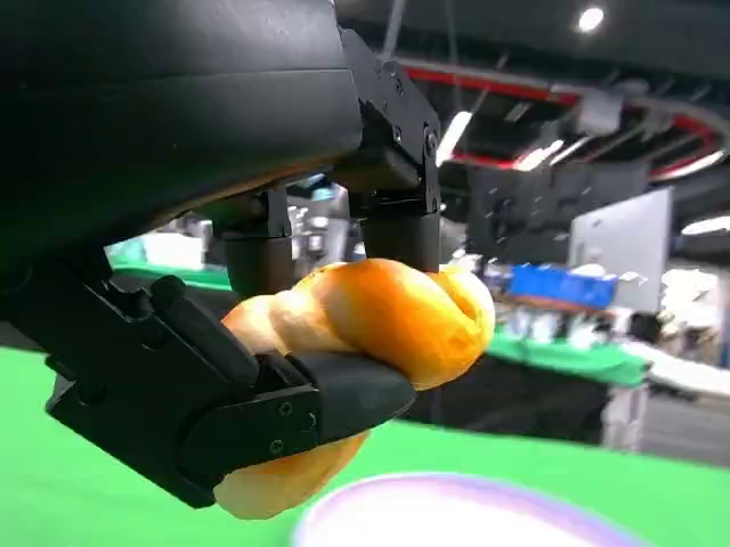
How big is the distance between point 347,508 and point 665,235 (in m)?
1.256

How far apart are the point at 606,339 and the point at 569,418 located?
0.361 meters

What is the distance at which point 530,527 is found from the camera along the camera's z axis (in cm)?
28.6

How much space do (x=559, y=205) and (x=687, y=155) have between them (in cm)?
398.5

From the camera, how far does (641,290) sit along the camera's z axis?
1231 mm

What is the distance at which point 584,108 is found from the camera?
4370 millimetres

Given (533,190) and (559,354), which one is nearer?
(559,354)

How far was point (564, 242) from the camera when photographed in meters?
2.330

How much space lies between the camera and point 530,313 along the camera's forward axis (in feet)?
3.460

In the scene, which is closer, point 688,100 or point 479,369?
point 479,369

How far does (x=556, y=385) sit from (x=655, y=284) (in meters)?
0.515

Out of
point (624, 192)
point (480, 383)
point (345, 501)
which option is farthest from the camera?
point (624, 192)

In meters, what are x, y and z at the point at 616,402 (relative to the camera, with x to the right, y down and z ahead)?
(0.513, 0.269, 0.933)

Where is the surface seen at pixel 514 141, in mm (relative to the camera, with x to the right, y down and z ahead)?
(1932, -1803, 6027)

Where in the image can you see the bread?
(365, 331)

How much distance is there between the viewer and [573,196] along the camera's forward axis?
229.2 cm

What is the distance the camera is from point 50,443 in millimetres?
313

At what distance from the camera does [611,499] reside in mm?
378
